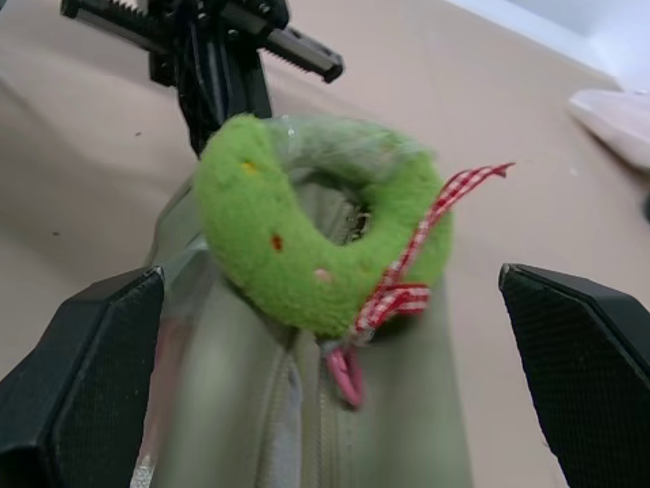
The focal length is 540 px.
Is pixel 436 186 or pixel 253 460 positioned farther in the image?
pixel 436 186

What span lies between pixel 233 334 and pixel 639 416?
80 millimetres

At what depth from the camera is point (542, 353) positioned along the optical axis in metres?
0.09

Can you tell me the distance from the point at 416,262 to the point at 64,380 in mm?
95

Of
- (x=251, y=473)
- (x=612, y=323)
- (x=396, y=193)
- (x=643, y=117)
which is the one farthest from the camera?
(x=643, y=117)

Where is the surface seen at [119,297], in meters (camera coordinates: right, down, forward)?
(-0.031, 0.008, 0.079)

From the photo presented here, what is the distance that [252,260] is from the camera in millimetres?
122

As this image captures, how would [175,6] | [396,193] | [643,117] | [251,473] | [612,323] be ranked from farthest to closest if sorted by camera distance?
[643,117], [175,6], [396,193], [251,473], [612,323]

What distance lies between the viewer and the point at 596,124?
643mm

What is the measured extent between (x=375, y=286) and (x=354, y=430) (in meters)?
0.04

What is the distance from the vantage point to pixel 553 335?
0.289 ft

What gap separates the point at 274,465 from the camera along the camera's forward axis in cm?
11.7

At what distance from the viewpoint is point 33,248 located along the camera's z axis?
0.852 feet

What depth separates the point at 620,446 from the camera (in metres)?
0.07

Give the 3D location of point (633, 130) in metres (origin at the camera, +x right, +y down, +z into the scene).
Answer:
(0.345, -0.128, 0.622)

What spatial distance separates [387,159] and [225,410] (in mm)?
80

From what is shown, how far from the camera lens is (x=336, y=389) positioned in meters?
0.13

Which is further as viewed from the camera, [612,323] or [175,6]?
[175,6]

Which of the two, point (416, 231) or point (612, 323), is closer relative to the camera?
point (612, 323)

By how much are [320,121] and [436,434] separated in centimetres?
8.5

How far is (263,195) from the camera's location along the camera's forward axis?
12.2 centimetres

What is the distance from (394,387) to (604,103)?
65.6cm

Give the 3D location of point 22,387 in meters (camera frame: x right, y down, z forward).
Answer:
(-0.036, 0.017, 0.061)
